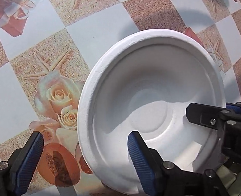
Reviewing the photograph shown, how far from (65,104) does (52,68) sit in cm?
3.3

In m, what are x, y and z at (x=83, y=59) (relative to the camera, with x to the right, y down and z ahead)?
(-0.030, -0.033, 0.129)

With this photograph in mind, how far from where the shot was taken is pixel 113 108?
12.8cm

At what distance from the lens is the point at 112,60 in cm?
10.0

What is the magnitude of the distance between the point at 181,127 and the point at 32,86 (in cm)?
14.3

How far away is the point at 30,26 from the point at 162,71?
0.411 ft

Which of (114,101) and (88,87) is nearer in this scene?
(88,87)

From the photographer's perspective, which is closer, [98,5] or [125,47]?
[125,47]

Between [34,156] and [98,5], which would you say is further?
[98,5]

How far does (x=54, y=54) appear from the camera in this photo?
122 mm

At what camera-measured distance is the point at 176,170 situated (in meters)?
0.075

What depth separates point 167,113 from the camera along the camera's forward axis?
0.478ft

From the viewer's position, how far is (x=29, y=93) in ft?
0.388

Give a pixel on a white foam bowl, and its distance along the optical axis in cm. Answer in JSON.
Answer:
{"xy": [150, 103], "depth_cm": 14.2}

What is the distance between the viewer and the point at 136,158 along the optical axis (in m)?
0.095

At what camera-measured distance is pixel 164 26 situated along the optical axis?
147 mm

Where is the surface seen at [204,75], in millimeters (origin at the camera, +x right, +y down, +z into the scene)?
(78, -19, 129)

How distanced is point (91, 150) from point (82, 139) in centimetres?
1.1
